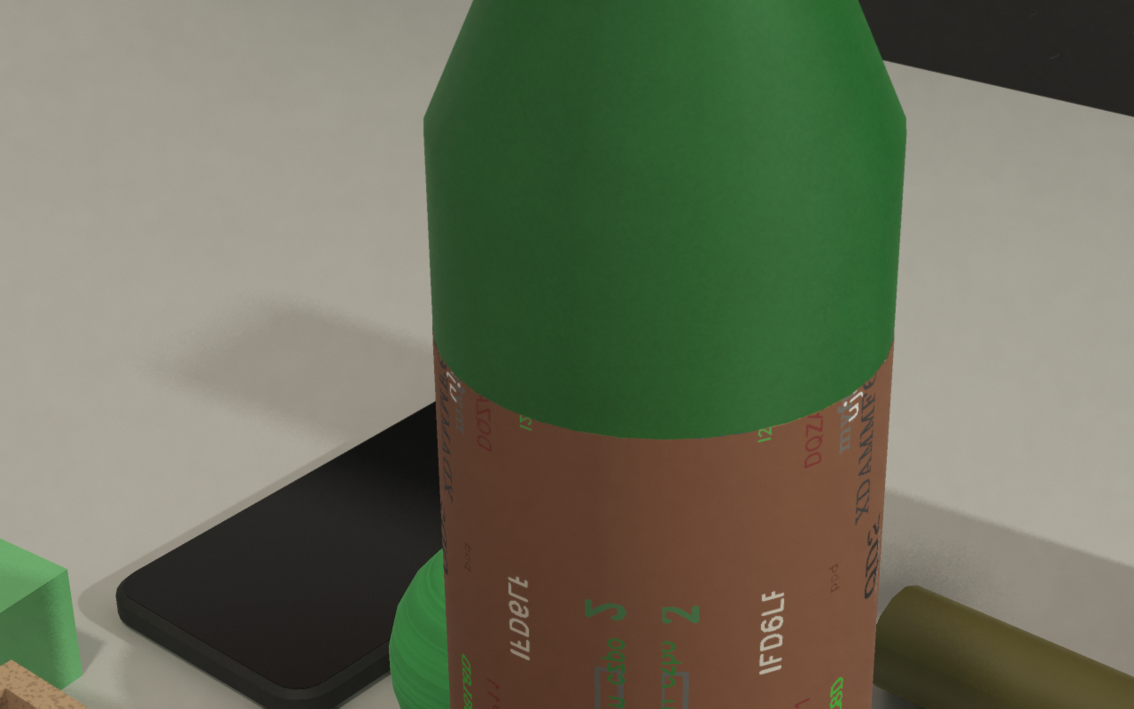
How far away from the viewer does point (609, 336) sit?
35.1 centimetres

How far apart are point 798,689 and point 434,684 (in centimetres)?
12.1

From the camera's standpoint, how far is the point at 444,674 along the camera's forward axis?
48.9cm

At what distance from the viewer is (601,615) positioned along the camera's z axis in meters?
0.376

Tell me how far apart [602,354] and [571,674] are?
0.200 feet

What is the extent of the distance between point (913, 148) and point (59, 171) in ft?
0.946

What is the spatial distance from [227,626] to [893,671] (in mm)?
156

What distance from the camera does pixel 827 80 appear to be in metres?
0.347

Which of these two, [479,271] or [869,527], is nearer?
[479,271]

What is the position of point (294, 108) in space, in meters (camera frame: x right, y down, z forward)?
(-0.097, -0.087, 0.839)

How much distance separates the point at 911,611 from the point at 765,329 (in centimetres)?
19.5

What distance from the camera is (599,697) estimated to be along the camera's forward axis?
384mm

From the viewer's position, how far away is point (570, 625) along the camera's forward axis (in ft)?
1.244

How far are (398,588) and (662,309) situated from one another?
23.8 cm

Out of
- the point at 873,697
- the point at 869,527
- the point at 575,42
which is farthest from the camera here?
the point at 873,697

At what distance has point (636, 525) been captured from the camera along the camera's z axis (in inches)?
14.41

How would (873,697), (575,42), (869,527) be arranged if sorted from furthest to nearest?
(873,697) → (869,527) → (575,42)

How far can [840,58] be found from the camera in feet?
1.147

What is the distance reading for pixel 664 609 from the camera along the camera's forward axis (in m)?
0.373

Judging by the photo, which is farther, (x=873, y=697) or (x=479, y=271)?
(x=873, y=697)

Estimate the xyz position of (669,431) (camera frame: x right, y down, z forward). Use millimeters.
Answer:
(15, 12, 357)

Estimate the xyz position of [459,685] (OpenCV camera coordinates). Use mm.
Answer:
(-19, 57, 411)
